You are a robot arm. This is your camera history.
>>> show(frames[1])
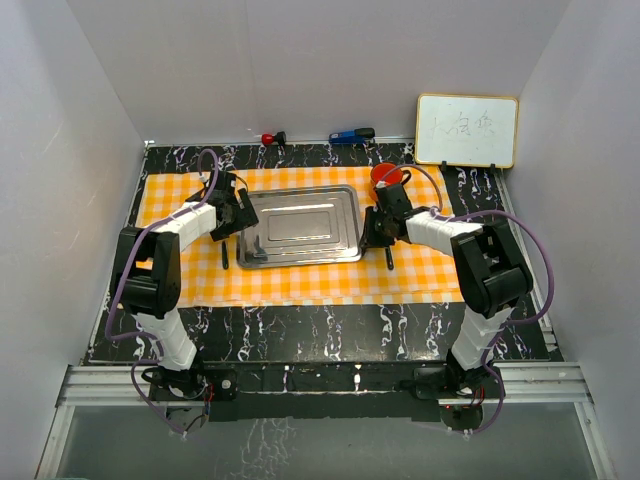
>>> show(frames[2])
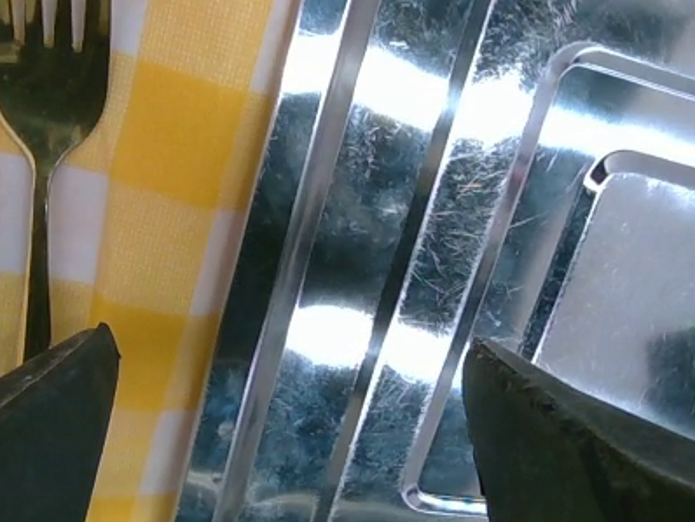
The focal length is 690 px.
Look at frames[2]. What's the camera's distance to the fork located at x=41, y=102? Relative to the camera, the fork located at x=41, y=102 sits at a depth of 13.3 cm.
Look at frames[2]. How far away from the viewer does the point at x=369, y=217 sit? The camera is separated from the point at x=369, y=217 by 16.1 cm.
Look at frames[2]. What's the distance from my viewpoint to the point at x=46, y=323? The point at x=46, y=323 lies at roughly 14.8 cm from the camera.
